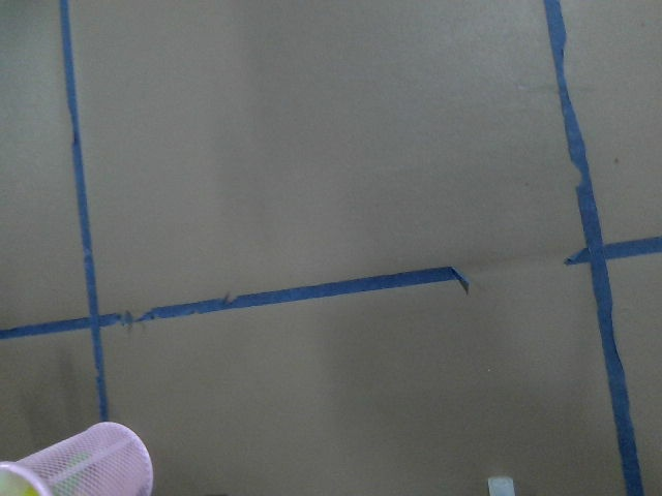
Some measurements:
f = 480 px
* **camera range to the surface at (578, 217):** 31.0 cm.
* **camera range gap the surface at (31, 410) over the surface at (310, 416):** 7.6 cm.
* **the surface at (628, 306)–the surface at (377, 324) distance:** 16.1 cm.
* **the surface at (452, 150) camera range:** 33.4 cm.
